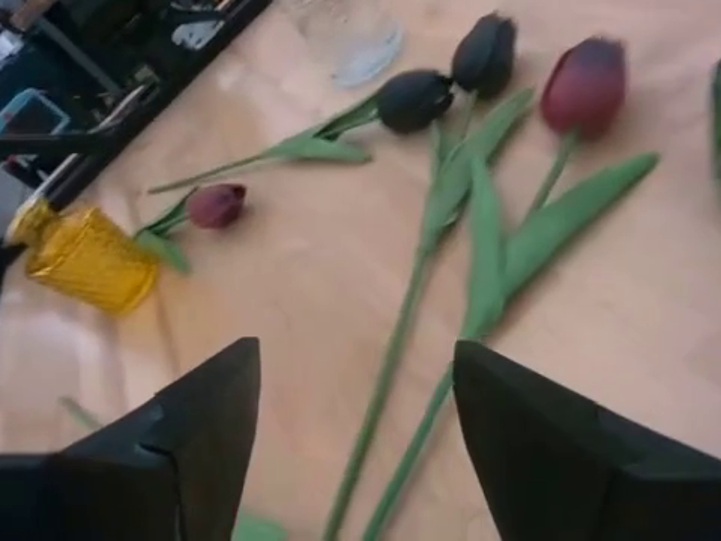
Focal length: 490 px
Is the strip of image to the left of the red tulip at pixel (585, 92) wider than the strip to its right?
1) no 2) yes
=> 2)
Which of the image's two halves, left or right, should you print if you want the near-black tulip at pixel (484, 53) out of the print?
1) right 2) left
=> 2)
